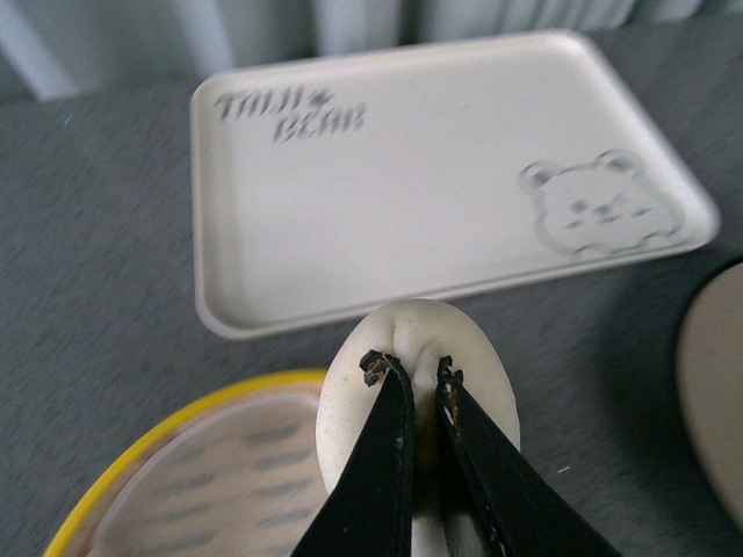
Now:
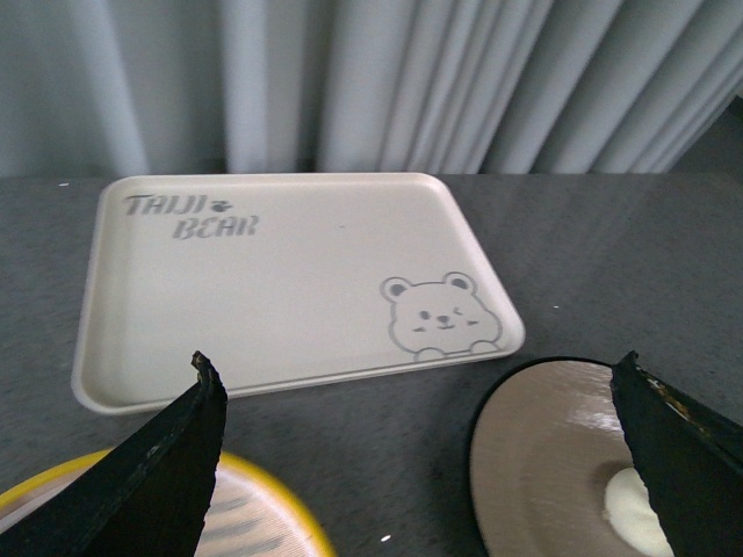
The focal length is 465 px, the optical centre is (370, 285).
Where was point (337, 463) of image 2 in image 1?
hidden
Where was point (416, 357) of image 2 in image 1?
[575, 258]
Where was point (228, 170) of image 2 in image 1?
[321, 54]
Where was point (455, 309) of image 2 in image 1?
[618, 196]
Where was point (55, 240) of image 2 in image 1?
[153, 154]
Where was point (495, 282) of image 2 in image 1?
[667, 158]
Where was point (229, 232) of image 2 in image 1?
[334, 127]
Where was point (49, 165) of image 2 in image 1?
[133, 72]
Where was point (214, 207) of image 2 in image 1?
[313, 99]
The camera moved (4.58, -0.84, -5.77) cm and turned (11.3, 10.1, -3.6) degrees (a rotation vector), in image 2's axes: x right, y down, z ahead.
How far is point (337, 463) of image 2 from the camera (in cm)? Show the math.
Same point in image 1: hidden, so can't triangulate
Depth by eye ≈ 33.1 cm
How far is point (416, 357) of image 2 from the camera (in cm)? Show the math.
Same point in image 1: (575, 258)
Lens distortion: small
Corrected for the turn = (575, 258) rotated by (-11.3, -10.1, 3.6) degrees = (483, 359)
Parallax in x = 483 − 416 = 67 px
Pixels from centre = 483 − 370 = 113 px
Depth = (focal length × move right − pixels from centre × move ahead) ÷ parallax = (465 × 4.58 − 113 × (-5.77)) ÷ 67 = (2129.7 − (-652.01)) ÷ 67 = 2781.71 ÷ 67 = 41.5 cm
